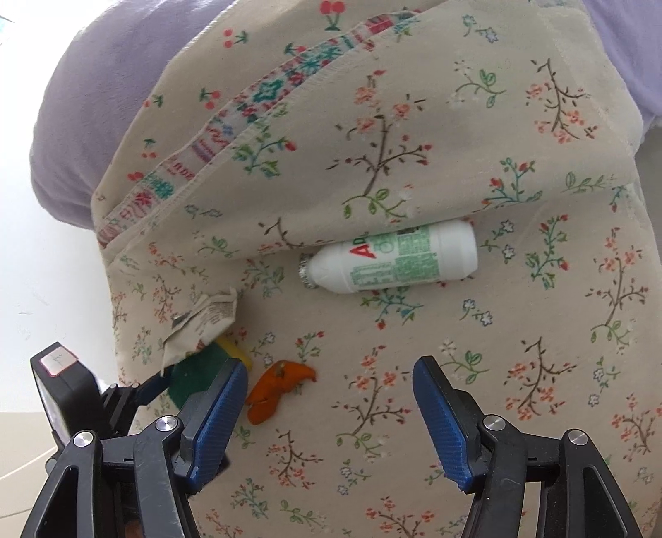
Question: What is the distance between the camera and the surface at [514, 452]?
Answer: 5.0 cm

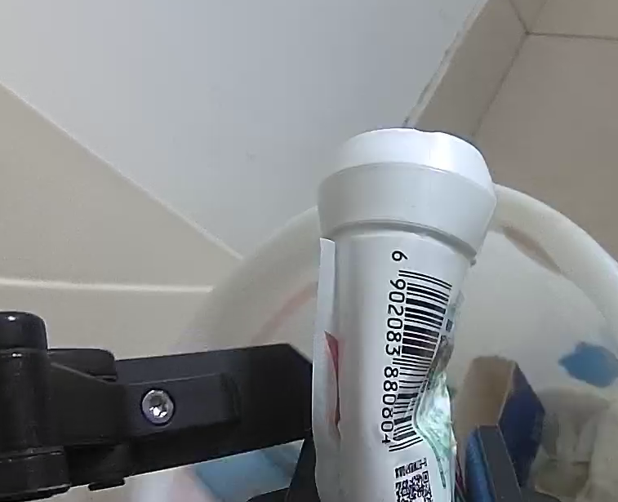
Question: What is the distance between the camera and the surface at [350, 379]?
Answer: 8.8 cm

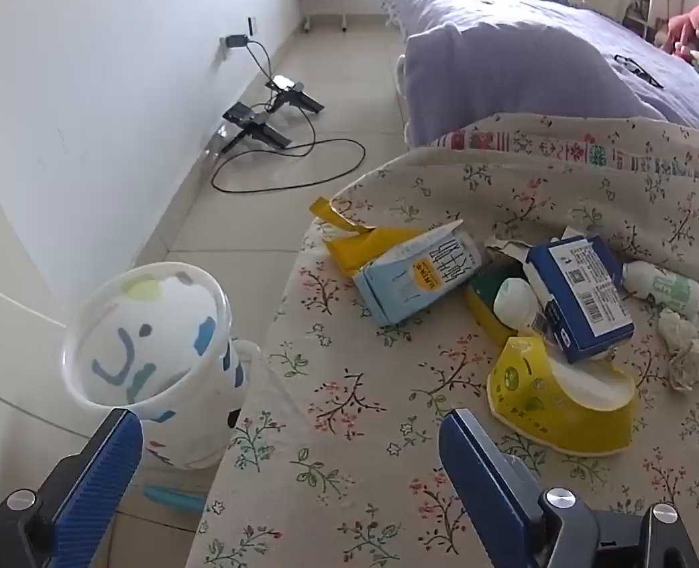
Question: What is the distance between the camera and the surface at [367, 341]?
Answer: 33.8 cm

